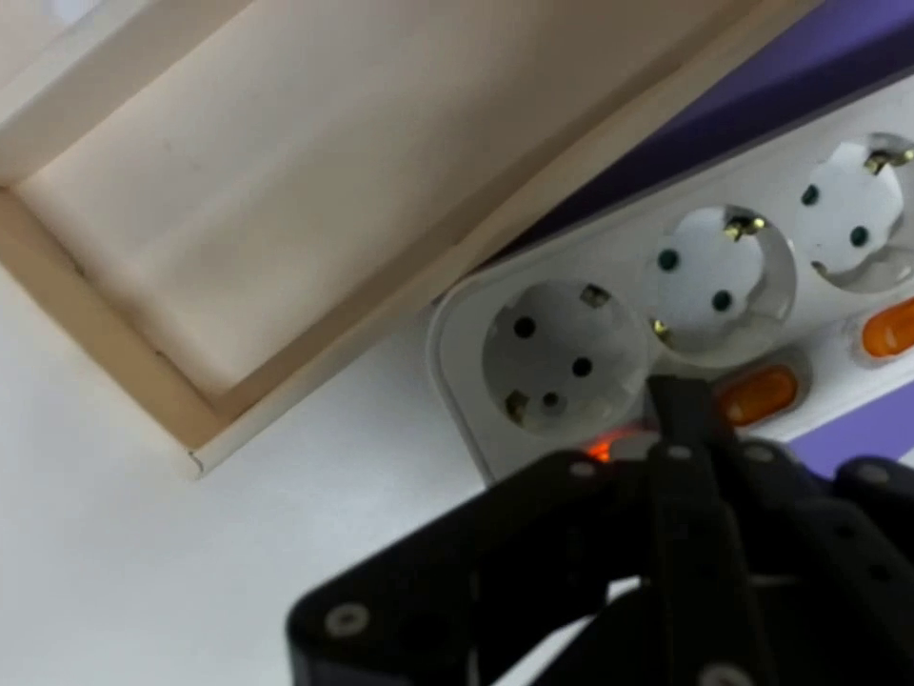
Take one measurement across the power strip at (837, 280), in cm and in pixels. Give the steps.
Real size ≈ 7.3 cm
Endpoints: (774, 139), (888, 392)
Size in the image = √((888 − 774)² + (392 − 139)²) = 277 px
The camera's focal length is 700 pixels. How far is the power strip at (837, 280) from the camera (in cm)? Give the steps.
Distance from the camera = focal length × real size ÷ size in the image = 700 × 7.3 ÷ 277 = 18.4 cm
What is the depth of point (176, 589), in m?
0.202
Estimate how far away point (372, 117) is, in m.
0.187
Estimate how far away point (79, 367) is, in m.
0.166
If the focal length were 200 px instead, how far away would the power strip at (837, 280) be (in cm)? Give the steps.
Distance from the camera = focal length × real size ÷ size in the image = 200 × 7.3 ÷ 277 = 5.3 cm
